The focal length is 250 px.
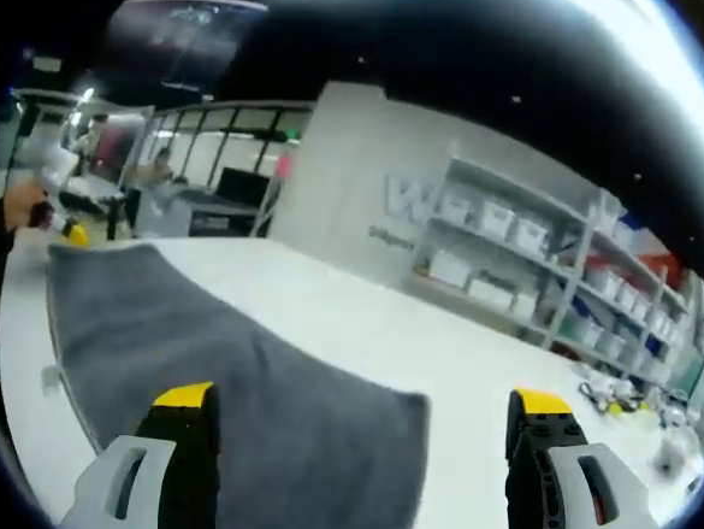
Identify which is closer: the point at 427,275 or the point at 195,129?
the point at 427,275

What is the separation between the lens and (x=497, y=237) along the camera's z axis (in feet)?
6.96

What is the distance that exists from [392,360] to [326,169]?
3.26 metres

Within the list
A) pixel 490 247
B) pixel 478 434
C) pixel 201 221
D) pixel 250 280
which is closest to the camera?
pixel 478 434

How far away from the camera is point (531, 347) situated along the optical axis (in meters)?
0.89

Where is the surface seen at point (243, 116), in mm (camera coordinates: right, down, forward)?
(-2187, -3012, 4212)

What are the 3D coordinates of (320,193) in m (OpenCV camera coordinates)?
(-0.424, -0.965, 3.369)

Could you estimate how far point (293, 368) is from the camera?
0.34m

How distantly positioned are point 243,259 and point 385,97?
3.31m

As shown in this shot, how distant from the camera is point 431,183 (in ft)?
9.78

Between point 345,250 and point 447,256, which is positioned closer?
point 447,256

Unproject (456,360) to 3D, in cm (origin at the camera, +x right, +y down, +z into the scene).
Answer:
(25.3, 23.1, 55.1)

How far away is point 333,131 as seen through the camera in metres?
3.27

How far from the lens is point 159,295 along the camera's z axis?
361mm

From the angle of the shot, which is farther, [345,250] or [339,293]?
[345,250]

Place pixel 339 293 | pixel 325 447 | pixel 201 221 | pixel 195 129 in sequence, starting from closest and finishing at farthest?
pixel 325 447, pixel 339 293, pixel 201 221, pixel 195 129

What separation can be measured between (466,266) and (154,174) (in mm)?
3994

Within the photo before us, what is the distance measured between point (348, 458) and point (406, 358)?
30.9 centimetres

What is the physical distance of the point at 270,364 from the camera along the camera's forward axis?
0.32 meters

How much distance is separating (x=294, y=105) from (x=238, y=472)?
4.78 metres

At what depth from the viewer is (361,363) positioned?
421 millimetres

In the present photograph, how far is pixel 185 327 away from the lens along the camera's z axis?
0.32 meters

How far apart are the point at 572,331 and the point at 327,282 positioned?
10.544 feet
